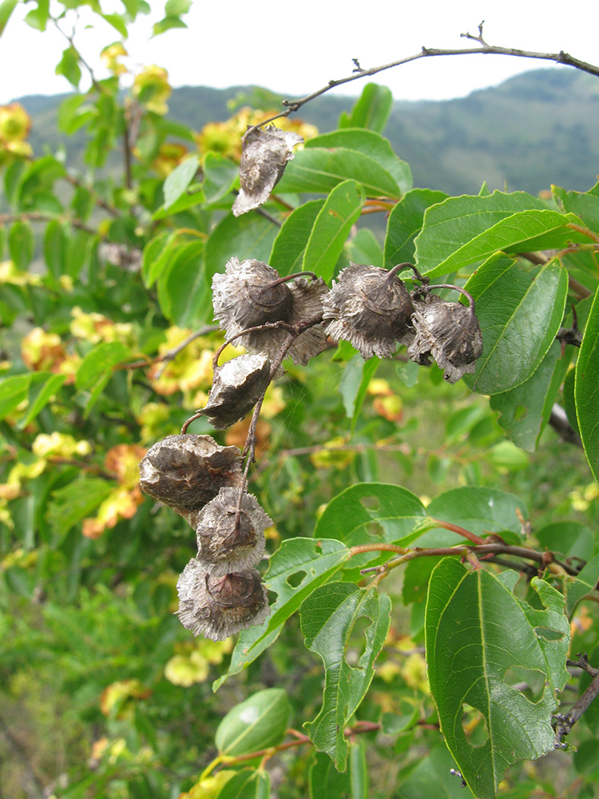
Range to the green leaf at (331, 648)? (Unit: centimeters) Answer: 17.5 centimeters.
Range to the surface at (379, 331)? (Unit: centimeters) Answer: 15.1 centimeters.
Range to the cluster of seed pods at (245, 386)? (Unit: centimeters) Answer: 14.8 centimeters.
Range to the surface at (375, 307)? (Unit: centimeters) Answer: 15.0 centimeters.
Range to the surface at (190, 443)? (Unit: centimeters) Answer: 15.6 centimeters.
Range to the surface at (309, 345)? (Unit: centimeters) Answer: 16.9 centimeters.
